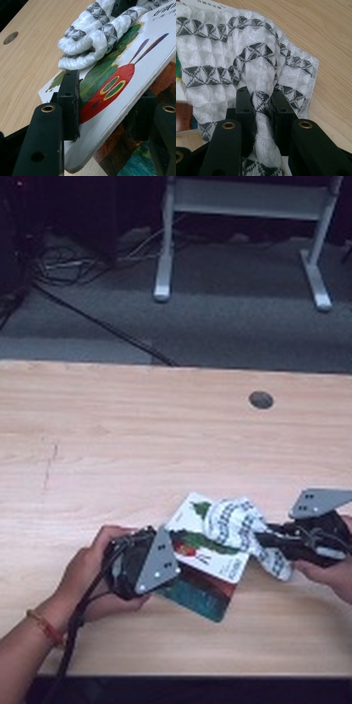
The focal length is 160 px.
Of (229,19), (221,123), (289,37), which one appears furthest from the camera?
(289,37)

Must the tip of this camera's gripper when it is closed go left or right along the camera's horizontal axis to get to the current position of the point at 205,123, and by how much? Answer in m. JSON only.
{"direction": "left", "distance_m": 0.030}

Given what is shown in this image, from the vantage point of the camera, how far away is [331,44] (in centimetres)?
21.5

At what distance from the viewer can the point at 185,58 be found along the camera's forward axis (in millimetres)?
94

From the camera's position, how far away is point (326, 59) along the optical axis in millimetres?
202

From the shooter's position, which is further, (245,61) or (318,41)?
(318,41)

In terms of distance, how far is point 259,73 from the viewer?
0.315 ft

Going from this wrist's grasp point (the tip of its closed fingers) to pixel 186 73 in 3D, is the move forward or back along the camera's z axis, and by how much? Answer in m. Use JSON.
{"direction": "back", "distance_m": 0.020}

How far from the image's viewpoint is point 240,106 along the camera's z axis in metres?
0.080

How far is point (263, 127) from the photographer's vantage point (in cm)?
8.4

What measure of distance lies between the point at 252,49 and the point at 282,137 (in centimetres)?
5.5

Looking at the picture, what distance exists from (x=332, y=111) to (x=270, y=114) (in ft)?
0.339

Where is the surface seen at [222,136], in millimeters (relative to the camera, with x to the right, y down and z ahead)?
(-16, 19, 61)

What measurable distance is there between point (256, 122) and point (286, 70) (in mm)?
59

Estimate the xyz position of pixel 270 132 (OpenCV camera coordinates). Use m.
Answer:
(0.003, 0.023, 0.083)

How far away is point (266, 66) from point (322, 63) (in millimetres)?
122

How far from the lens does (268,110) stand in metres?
0.090

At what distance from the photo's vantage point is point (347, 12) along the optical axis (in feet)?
0.823

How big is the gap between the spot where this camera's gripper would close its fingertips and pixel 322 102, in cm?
8.9

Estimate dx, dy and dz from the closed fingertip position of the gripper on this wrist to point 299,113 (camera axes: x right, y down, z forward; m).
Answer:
(0.031, 0.010, 0.009)

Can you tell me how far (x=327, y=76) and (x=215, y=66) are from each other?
13.4 centimetres

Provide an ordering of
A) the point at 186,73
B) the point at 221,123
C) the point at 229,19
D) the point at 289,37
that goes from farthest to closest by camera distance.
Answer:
the point at 289,37
the point at 229,19
the point at 186,73
the point at 221,123

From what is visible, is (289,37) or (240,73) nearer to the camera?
(240,73)

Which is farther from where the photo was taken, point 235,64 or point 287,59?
point 287,59

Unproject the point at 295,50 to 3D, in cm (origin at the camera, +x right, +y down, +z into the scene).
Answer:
(2.6, -3.2, 14.0)

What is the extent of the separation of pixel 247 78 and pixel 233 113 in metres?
0.025

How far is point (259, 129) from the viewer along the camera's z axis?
0.273 ft
